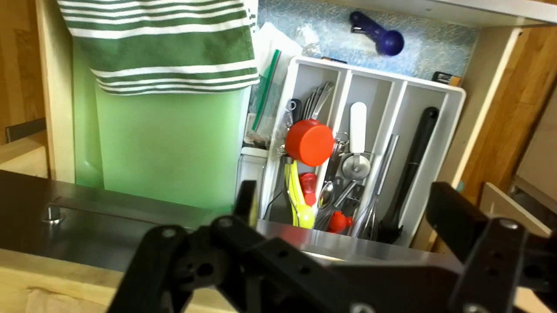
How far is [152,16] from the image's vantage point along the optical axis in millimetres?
529

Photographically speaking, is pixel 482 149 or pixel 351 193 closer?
pixel 351 193

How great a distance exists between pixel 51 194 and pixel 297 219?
44.6 cm

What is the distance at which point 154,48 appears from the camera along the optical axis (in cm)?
53.3

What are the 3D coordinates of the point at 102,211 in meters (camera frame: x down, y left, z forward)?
(0.075, 0.248, 0.445)

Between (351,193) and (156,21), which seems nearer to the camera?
(156,21)

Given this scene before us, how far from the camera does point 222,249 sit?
4.27 inches

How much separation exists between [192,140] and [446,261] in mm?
507

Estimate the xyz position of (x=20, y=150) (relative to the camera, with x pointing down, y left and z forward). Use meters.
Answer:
(-0.014, 0.487, 0.599)

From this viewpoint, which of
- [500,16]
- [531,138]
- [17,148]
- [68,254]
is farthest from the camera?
[531,138]

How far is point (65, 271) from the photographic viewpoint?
0.32 metres

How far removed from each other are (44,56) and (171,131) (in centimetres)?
24.7

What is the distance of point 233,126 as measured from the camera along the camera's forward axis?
25.30 inches

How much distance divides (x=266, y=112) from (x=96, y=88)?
0.33 m

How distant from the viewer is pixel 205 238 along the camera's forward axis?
0.372ft

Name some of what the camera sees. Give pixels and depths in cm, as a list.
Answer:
- long black utensil (421,139): 64.6 cm
- three-compartment cutlery tray (376,93): 63.7 cm
- green-and-white striped cloth (169,48): 53.3 cm
- white-handled pizza cutter (357,130): 65.5 cm
- zip-top plastic bag (266,89): 63.1 cm
- round red cup (310,142): 60.3 cm

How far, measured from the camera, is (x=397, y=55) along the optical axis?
2.014 ft

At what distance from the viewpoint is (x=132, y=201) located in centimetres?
50.9
